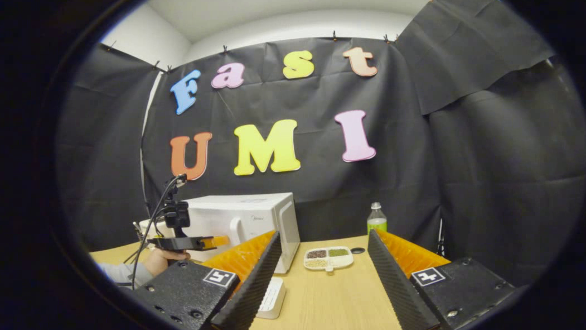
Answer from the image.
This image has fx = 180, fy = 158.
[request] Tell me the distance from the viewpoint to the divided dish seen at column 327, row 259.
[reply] 49.9 centimeters.
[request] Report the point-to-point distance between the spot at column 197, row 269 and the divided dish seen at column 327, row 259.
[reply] 53.7 centimeters.
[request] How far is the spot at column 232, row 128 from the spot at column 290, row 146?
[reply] 36.0 centimeters.
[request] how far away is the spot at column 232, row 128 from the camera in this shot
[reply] 95.1 centimeters.
